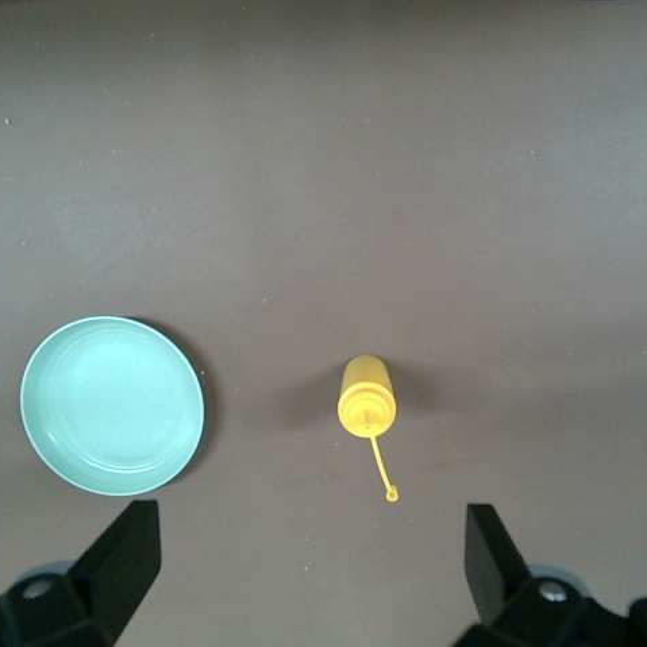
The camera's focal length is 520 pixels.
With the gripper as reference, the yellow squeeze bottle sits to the right.
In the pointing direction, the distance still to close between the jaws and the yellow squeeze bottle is 0.253 m.
